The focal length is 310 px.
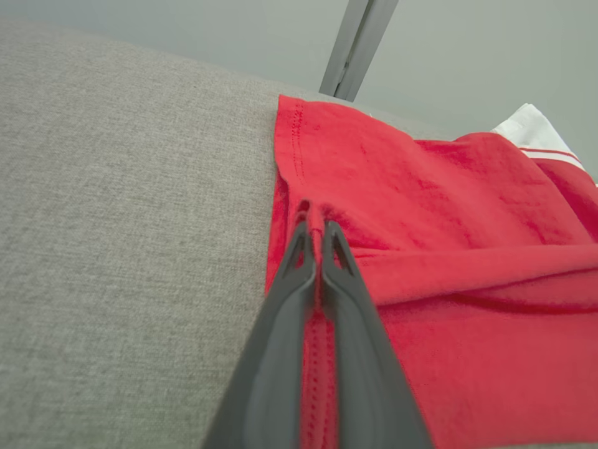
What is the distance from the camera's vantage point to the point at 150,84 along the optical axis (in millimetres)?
209

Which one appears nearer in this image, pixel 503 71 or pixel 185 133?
pixel 185 133

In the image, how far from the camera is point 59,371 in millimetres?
93

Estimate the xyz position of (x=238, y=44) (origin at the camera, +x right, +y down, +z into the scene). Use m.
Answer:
(-0.104, -0.308, 0.511)

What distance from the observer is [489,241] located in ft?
0.584

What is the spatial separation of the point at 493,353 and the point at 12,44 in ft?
1.129

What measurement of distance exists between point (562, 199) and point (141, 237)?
0.920 ft

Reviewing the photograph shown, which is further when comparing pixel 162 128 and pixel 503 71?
pixel 503 71

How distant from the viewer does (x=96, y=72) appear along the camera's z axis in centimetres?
20.2

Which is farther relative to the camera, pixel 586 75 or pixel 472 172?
pixel 586 75

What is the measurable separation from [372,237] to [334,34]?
49.4 cm

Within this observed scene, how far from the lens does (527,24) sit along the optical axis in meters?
0.504

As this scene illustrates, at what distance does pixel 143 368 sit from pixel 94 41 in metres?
0.266

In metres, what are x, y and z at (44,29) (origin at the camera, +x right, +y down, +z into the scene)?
(-0.203, -0.155, 0.233)

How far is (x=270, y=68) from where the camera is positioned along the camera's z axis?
0.545m

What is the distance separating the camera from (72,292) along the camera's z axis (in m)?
0.108

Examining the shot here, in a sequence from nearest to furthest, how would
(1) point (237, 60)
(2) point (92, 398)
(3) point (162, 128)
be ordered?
(2) point (92, 398) < (3) point (162, 128) < (1) point (237, 60)

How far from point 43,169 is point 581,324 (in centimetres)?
27.9

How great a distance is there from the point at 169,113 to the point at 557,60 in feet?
2.423

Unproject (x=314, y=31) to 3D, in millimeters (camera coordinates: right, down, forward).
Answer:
(27, -328, 504)

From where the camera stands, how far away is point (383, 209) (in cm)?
18.0

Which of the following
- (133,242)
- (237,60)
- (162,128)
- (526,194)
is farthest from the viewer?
(237,60)

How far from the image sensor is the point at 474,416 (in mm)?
113
